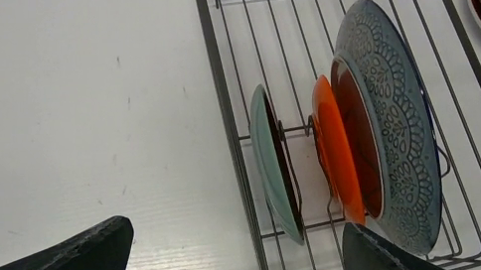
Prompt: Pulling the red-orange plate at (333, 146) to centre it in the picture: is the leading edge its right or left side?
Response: left

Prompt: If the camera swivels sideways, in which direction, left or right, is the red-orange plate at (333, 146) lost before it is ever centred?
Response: left

